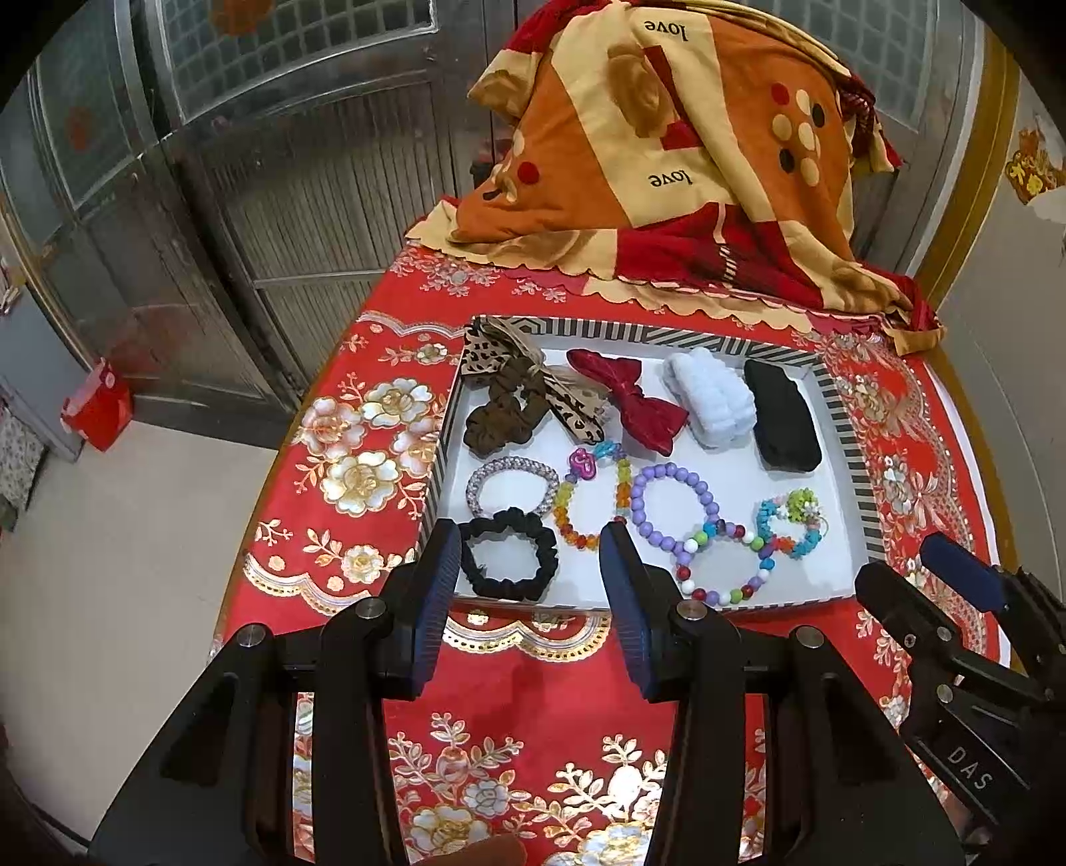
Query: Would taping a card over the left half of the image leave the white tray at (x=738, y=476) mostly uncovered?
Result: Yes
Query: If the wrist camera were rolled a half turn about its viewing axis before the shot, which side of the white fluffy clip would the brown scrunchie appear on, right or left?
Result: Right
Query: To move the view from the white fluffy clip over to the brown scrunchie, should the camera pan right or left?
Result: Left
